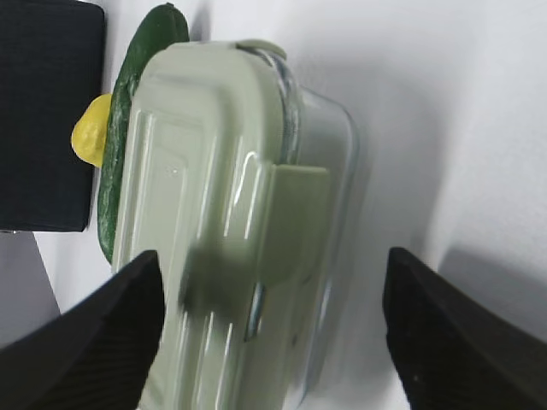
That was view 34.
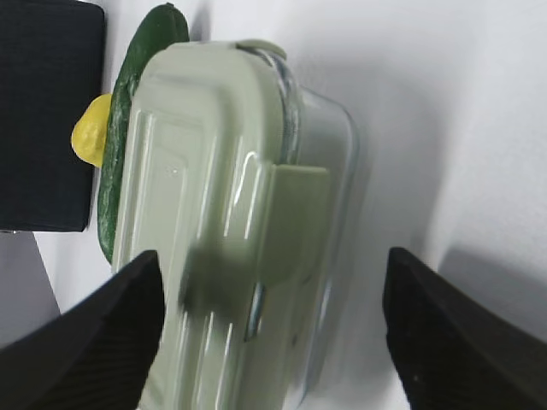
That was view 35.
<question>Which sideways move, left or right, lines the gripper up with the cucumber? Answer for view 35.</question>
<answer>left</answer>
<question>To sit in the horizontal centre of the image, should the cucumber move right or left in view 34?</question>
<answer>right</answer>
